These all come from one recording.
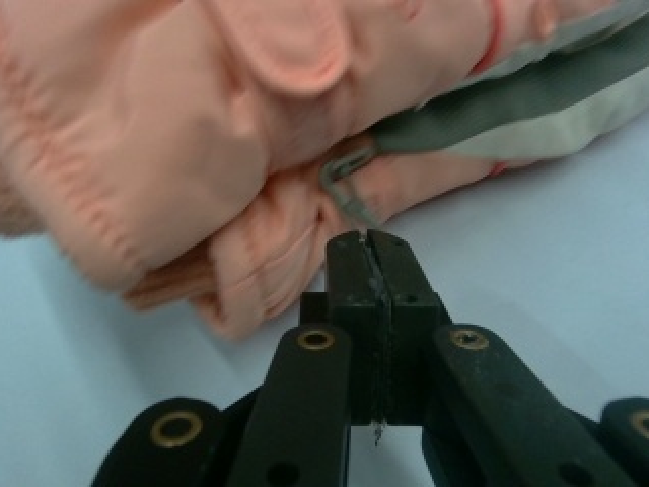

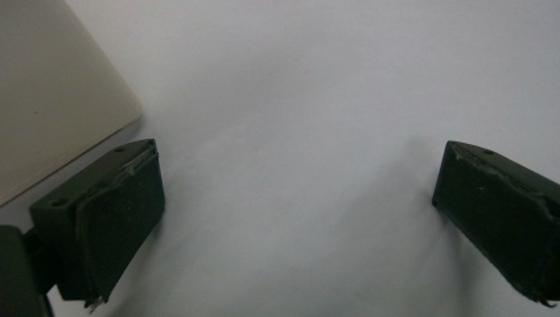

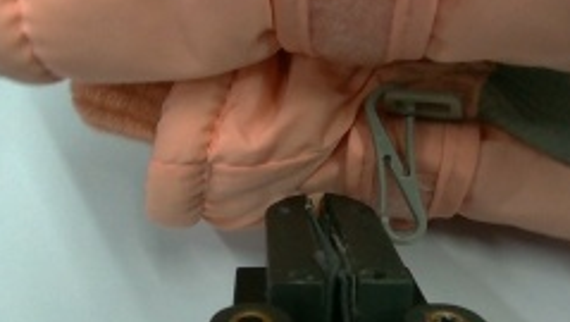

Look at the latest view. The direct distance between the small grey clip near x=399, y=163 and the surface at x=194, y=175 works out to 0.046 m.
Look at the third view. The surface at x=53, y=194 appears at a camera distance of 0.140 m.
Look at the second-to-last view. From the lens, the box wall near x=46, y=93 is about 0.111 m away.
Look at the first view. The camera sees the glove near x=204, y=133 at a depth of 0.101 m.
